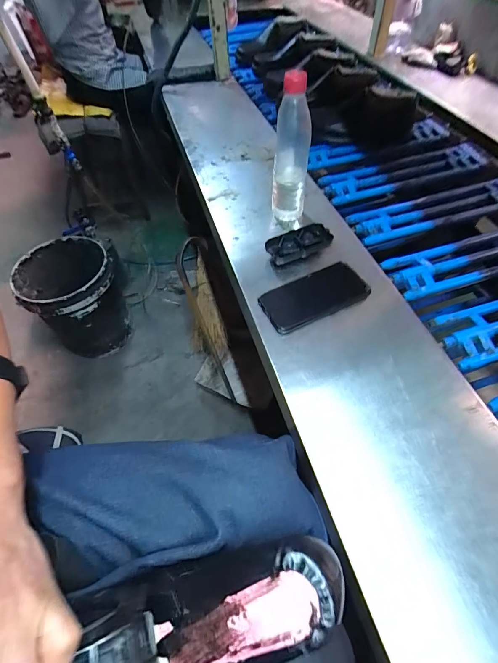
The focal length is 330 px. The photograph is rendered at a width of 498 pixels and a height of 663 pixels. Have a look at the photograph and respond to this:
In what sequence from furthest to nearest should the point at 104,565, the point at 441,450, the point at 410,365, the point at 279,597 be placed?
the point at 410,365
the point at 441,450
the point at 104,565
the point at 279,597

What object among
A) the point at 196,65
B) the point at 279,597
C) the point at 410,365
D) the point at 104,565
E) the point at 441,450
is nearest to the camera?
the point at 279,597

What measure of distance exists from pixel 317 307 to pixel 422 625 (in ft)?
1.225

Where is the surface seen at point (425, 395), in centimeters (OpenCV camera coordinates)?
(22.4, 8.2, 42.6)

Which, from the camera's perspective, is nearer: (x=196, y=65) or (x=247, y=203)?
(x=247, y=203)

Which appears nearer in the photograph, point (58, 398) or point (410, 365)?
point (410, 365)

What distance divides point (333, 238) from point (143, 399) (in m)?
0.938

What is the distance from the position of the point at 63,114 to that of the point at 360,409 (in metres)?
1.764

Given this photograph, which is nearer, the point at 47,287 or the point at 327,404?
the point at 327,404

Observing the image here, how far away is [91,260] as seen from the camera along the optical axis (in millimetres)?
1256

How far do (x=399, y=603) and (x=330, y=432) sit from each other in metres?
0.169

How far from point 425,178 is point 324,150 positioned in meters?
0.260

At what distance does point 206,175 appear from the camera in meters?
0.775

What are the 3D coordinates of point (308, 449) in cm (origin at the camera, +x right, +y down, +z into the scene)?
(7.2, 14.2, 40.1)

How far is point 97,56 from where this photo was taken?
1407mm

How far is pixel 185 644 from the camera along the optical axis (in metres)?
0.240

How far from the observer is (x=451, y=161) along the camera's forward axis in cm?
81.7

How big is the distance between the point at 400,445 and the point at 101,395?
3.635 ft

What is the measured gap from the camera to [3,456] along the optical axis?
0.765 feet

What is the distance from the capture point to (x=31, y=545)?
219mm

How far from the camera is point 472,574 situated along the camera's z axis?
0.322 meters

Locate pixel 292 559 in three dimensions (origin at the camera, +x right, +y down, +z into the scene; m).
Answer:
(0.032, 0.166, 0.243)

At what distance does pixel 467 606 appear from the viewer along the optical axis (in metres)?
0.308
